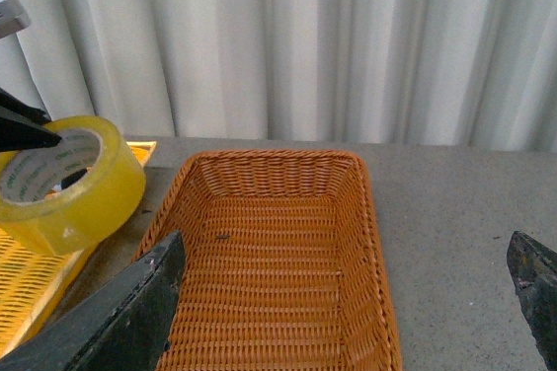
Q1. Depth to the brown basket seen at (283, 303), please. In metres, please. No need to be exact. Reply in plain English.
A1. Close to 0.40 m.

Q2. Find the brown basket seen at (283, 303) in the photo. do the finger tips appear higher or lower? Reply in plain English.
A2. The finger tips are higher in the photo.

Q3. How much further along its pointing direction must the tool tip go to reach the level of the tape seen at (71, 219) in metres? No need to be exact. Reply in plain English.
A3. Roughly 0.14 m.

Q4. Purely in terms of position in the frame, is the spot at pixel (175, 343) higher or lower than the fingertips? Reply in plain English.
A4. The spot at pixel (175, 343) is lower in the frame.

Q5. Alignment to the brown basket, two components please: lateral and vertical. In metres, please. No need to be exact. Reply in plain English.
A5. Move 0.03 m left and 0.26 m down to align with the brown basket.

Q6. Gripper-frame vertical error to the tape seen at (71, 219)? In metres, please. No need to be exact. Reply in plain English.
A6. In gripper coordinates, the vertical correction needed to align with the tape seen at (71, 219) is 0.11 m down.

